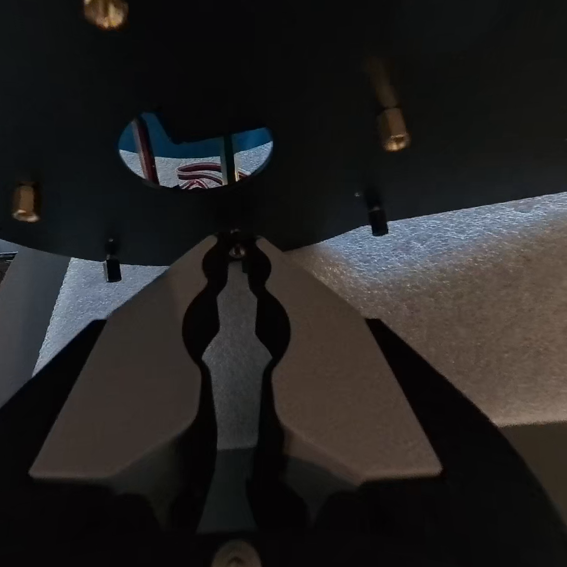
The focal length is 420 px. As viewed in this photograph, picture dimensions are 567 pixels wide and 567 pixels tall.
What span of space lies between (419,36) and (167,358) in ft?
0.266

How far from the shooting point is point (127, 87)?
8.3 cm

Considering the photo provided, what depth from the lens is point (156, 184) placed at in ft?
0.392

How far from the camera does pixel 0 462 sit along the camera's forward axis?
0.062 metres

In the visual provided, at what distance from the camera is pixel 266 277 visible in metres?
0.114

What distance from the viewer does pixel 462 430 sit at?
0.074 meters

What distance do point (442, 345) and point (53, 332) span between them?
16.0 centimetres

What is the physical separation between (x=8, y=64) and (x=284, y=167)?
7.0 cm

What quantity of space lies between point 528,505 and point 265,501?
0.267ft

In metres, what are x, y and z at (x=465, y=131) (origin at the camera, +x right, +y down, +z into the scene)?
(0.048, -0.041, 0.118)

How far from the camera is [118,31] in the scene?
0.071 metres

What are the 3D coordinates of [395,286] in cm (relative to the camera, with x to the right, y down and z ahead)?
(4.0, 0.1, 15.9)

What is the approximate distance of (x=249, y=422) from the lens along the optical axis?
14.1cm

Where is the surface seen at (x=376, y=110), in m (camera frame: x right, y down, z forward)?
(0.022, -0.042, 0.103)

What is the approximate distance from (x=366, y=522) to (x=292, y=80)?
8.2 cm

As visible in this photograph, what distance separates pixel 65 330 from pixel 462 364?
15.8cm

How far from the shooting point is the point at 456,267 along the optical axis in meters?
0.158

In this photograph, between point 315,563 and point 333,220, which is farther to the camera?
point 333,220

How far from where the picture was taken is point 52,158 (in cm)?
9.9
